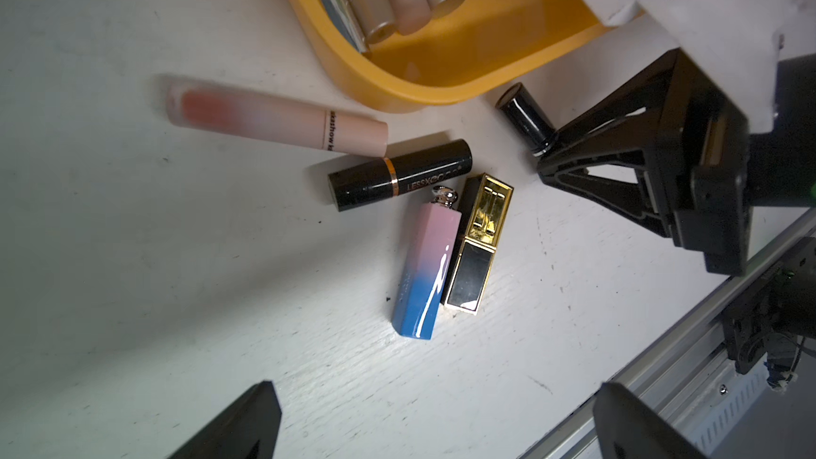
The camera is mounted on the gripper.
what depth is the pale pink tube seen at (x=205, y=107) at
Give it in cm. Reply in plain English.
The pale pink tube seen at (x=205, y=107) is at a depth of 13.5 cm.
Judging by the image, how wide do you think the lipstick seen at (x=438, y=219) is (cm)? Reply in plain English.
Edge to edge, the lipstick seen at (x=438, y=219) spans 2.3 cm.
